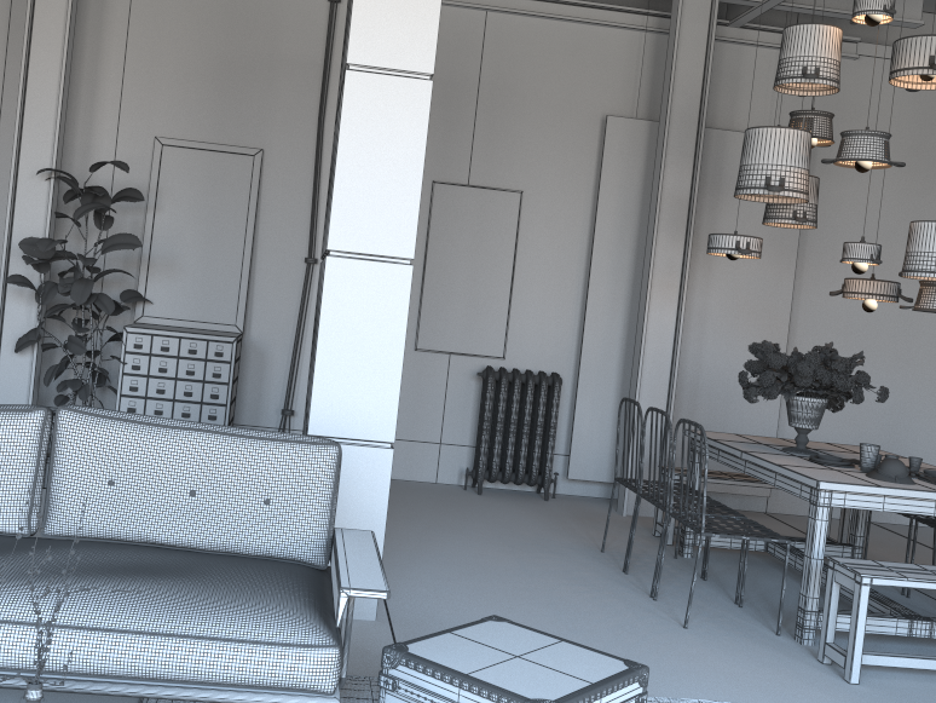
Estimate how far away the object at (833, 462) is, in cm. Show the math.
Endpoints: (810, 458), (854, 464)
Real size: about 24.2 cm
Size in pixels = sqrt((854 - 810)^2 + (464 - 458)^2) = 44 px
Focal length: about 1070 px
Depth = focal length * real size / size in pixels = 1070 * 24.2 / 44 = 588.5 cm
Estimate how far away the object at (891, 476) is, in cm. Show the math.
Endpoints: (866, 476), (919, 474)
Real size: about 27.9 cm
Size in pixels = sqrt((919 - 866)^2 + (476 - 474)^2) = 53 px
Depth = focal length * real size / size in pixels = 1070 * 27.9 / 53 = 563.3 cm
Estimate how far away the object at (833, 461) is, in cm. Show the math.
Endpoints: (811, 458), (853, 465)
Real size: about 23.1 cm
Size in pixels = sqrt((853 - 811)^2 + (465 - 458)^2) = 43 px
Depth = focal length * real size / size in pixels = 1070 * 23.1 / 43 = 574.8 cm
